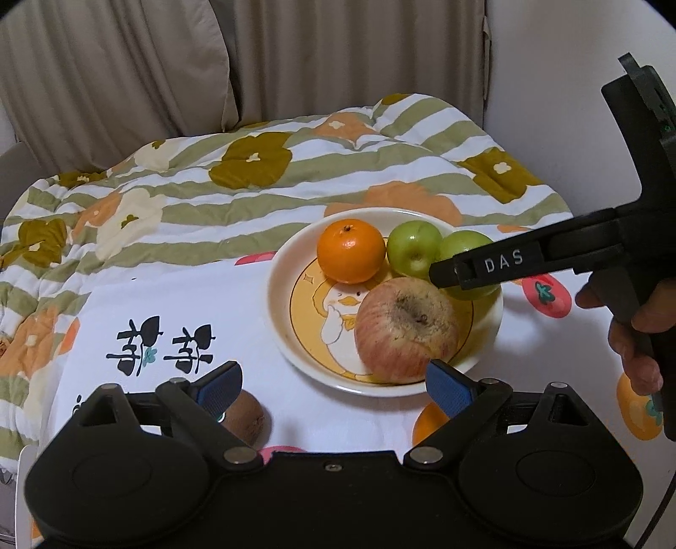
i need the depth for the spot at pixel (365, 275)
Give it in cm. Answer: 27.4
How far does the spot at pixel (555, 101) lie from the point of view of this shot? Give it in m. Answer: 0.688
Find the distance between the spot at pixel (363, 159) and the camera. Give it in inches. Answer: 29.4
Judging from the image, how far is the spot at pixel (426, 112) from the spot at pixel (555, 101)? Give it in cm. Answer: 46.1
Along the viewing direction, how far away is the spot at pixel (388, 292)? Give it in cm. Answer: 20.0
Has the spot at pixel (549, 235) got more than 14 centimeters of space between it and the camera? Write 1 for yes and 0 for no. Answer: 0
